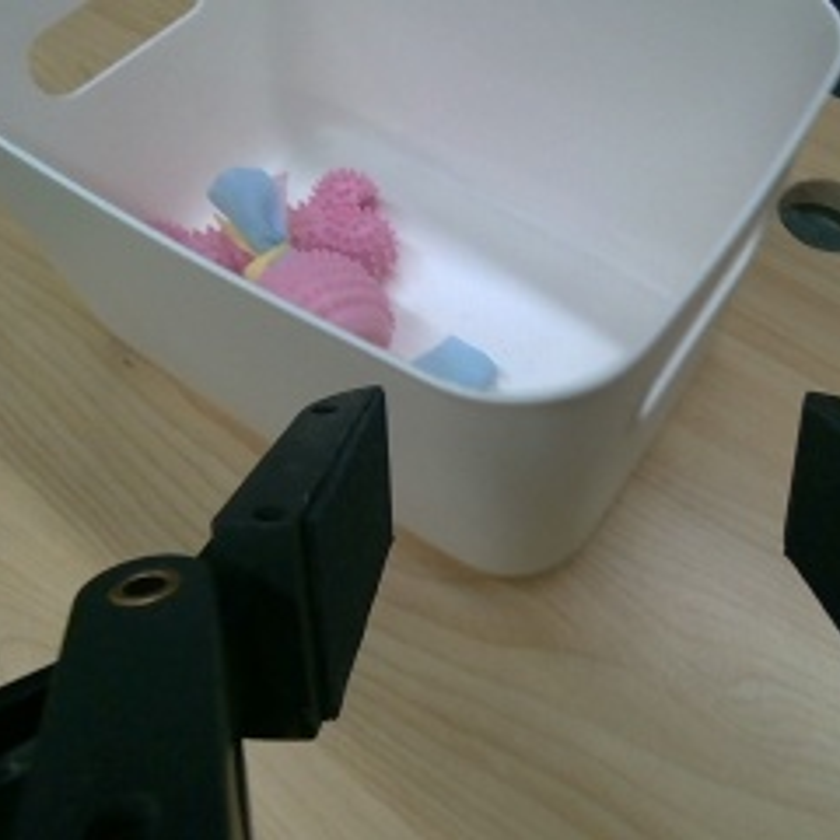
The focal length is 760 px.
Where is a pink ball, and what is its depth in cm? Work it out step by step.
Pixel: (313, 278)
Edge pixels: (277, 259), (393, 317)
Size in pixels = sqrt((393 - 277)**2 + (317 - 259)**2) = 130 px
Real size ~ 5.2 cm
Depth = focal length * real size / size in pixels = 760 * 5.2 / 130 = 30.4 cm
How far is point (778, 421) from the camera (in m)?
0.33
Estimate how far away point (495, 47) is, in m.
0.32
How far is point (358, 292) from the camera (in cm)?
30.5
